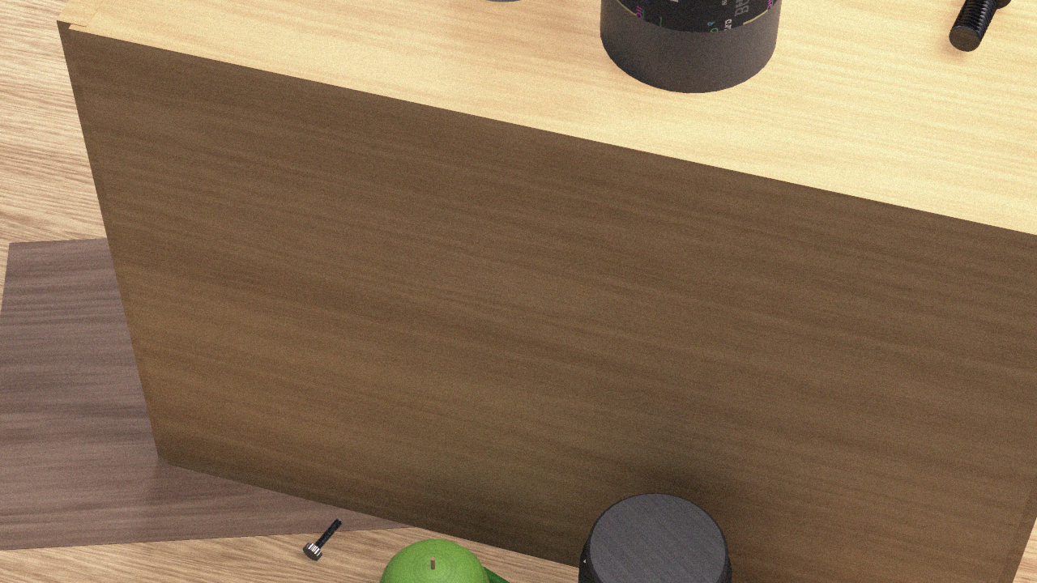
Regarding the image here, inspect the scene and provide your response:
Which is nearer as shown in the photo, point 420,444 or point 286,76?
point 286,76

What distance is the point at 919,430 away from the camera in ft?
3.406

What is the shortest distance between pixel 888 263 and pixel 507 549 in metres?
0.386

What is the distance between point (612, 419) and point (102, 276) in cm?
44.6

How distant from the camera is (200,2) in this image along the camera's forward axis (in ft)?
3.298

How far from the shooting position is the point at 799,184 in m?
0.928

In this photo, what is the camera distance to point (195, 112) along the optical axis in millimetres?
1013

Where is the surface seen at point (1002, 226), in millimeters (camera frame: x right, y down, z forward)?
(221, -30, 911)

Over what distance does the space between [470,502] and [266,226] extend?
0.800 feet

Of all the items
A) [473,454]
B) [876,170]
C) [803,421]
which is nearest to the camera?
[876,170]

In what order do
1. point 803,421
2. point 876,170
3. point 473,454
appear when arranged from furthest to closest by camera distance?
point 473,454
point 803,421
point 876,170

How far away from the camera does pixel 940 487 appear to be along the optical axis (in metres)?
1.070

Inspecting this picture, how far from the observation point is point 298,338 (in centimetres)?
113.7

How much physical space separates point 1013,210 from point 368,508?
0.497 meters

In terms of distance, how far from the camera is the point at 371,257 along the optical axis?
106.2 centimetres

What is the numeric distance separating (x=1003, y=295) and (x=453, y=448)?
365 mm

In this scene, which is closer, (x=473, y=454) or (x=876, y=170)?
(x=876, y=170)

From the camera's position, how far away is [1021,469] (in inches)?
40.88

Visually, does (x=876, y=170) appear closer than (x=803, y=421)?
Yes

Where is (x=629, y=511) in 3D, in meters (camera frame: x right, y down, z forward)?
(0.061, 0.121, 1.095)

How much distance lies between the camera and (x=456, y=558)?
117.1cm

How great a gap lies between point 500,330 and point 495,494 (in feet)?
0.521

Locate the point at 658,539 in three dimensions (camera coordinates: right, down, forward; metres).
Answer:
(0.076, 0.135, 1.083)
